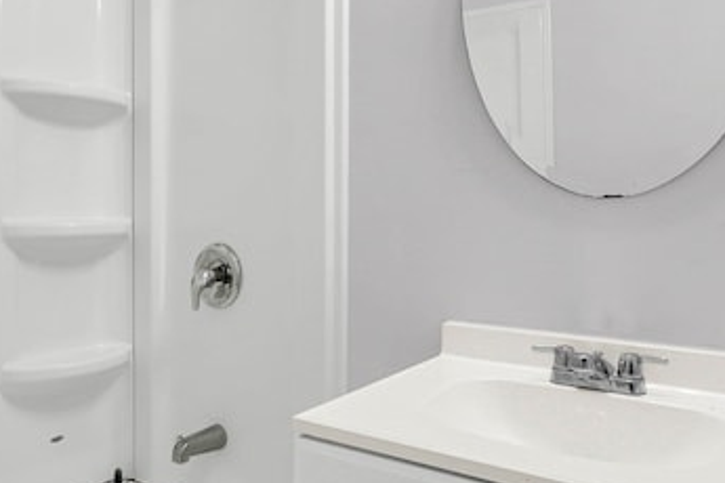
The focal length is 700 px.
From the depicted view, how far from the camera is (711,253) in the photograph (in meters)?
1.16

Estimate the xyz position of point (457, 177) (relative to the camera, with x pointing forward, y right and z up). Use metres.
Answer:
(1.40, 0.19, 0.13)

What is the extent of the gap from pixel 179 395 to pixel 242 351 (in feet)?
0.88

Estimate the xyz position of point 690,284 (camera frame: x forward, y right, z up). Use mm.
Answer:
(1180, 544, -68)

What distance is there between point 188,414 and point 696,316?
1273mm

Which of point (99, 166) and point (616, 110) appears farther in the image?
point (99, 166)

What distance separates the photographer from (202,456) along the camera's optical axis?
6.04ft

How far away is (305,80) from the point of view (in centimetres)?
156

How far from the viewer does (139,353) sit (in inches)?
77.0

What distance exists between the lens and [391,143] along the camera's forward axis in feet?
4.87

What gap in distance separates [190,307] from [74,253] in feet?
1.09

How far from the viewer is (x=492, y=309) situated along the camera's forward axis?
1.38m

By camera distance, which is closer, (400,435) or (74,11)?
(400,435)

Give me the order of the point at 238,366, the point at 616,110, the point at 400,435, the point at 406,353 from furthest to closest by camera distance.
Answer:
1. the point at 238,366
2. the point at 406,353
3. the point at 616,110
4. the point at 400,435

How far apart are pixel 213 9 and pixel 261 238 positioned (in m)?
0.62

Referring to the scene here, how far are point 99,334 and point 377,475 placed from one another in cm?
120

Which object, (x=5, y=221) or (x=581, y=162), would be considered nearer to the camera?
(x=581, y=162)

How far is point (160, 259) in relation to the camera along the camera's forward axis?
191cm

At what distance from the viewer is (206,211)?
1816 mm

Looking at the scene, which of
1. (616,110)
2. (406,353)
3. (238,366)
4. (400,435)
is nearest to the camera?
(400,435)

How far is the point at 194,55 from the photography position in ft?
5.94

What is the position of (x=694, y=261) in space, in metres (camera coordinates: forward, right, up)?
(1.17, 0.55, -0.03)

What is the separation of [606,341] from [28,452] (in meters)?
1.38
